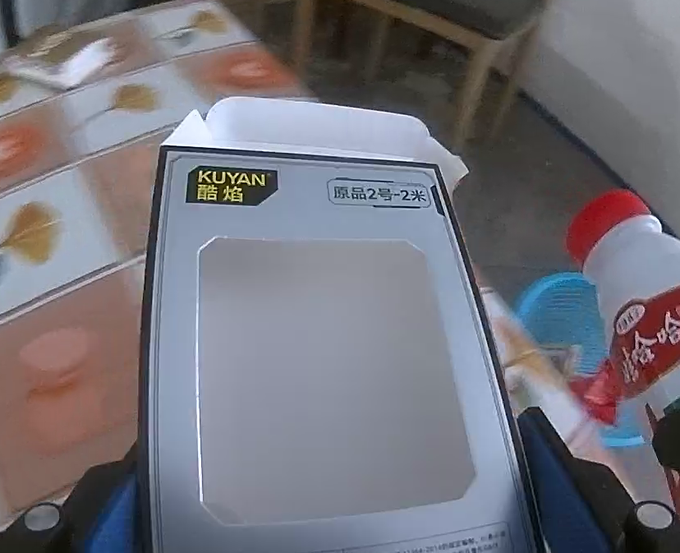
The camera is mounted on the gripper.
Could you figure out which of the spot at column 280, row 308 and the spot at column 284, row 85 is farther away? spot at column 284, row 85
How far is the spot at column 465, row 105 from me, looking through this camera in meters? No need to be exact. 0.79
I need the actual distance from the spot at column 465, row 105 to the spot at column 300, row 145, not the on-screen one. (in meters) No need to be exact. 0.72
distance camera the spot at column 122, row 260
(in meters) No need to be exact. 0.24
